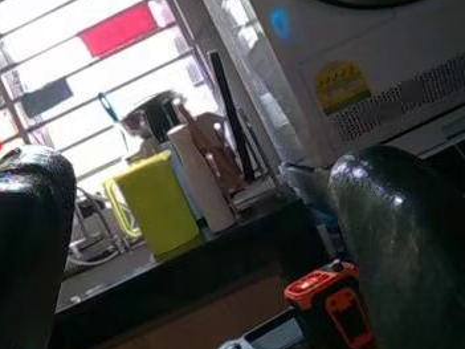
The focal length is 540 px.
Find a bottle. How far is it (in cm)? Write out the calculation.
Location: (204, 190)
Edges: (174, 127), (224, 228)
Span in the image = sqrt((224 - 174)^2 + (228 - 127)^2) = 113 px
Real span: about 22.9 cm
Depth = focal length * real span / span in the image = 540 * 22.9 / 113 = 109.4 cm
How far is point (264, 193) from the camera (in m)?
1.128
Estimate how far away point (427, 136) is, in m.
0.930
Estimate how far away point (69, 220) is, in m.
0.103
